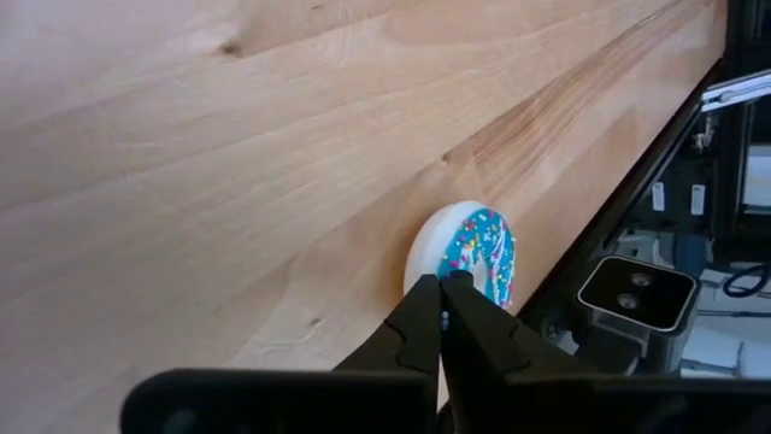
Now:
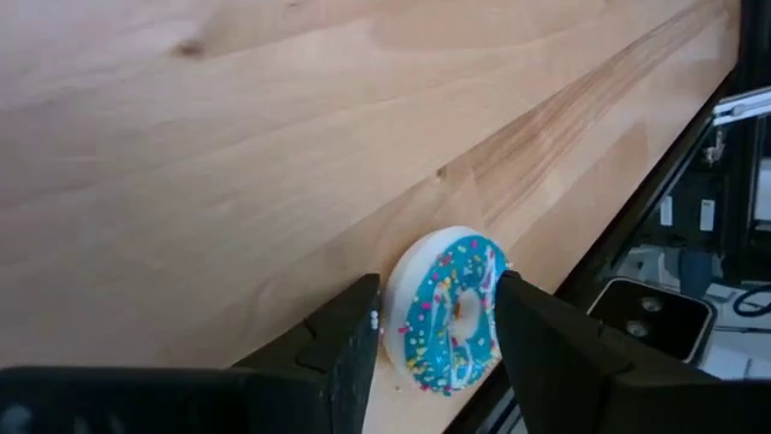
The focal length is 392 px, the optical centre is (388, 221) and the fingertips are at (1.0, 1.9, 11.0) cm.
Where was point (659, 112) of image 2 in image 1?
[649, 99]
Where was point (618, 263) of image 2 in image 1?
[610, 243]
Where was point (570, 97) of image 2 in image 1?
[563, 85]
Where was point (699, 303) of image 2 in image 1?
[685, 276]
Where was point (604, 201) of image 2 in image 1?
[596, 185]
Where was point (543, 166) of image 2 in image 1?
[539, 151]
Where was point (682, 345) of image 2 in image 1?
[668, 315]
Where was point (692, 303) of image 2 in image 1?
[679, 277]
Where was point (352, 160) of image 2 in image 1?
[367, 146]
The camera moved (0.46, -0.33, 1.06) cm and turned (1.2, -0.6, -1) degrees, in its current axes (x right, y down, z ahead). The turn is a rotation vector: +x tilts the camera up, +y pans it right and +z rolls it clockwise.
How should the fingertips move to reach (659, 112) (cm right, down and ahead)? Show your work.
In image 1: (649, 99)
Lens distortion: small
Without the rotation = (649, 99) rotated by (-1.2, 0.6, 1) degrees = (655, 112)
Shift in x = 655 − 659 = -4 px, too small to triangulate
Depth ≈ 26.9 cm
Right of the camera ≈ 18.9 cm
Down from the camera ≈ -7.6 cm
From the fingertips = (right, down, depth) − fingertips = (18.9, -7.6, 26.9) − (1.0, 1.9, 11.0) = (17.9, -9.5, 15.9) cm
Between the fingers? no
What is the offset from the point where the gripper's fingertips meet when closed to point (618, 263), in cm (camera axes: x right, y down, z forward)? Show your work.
In image 1: (610, 243)
Lens distortion: small
Without the rotation = (610, 243) rotated by (-1.2, 0.6, 1) degrees = (615, 255)
Shift in y = 255 − 263 = -8 px, too small to triangulate
Depth ≈ 22.1 cm
Right of the camera = (x − centre x) × depth ÷ focal length = (618 − 388) × 22.1 ÷ 392 = 13.0 cm
Down from the camera = (y − centre y) × depth ÷ focal length = (263 − 221) × 22.1 ÷ 392 = 2.4 cm
From the fingertips = (right, down, depth) − fingertips = (13.0, 2.4, 22.1) − (1.0, 1.9, 11.0) = (12.0, 0.5, 11.1) cm
Between the fingers? no
